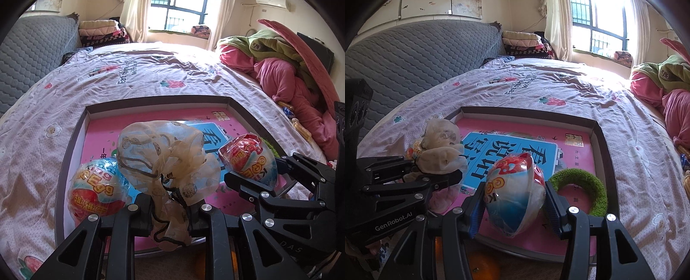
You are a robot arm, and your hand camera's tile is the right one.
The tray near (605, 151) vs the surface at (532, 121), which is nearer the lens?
the tray near (605, 151)
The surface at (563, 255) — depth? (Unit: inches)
3.4 inches
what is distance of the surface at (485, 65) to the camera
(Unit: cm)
73.7 centimeters
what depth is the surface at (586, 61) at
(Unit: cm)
185.2 centimeters
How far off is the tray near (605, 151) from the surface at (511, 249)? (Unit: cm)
16.6 centimeters
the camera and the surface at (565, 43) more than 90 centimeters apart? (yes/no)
yes
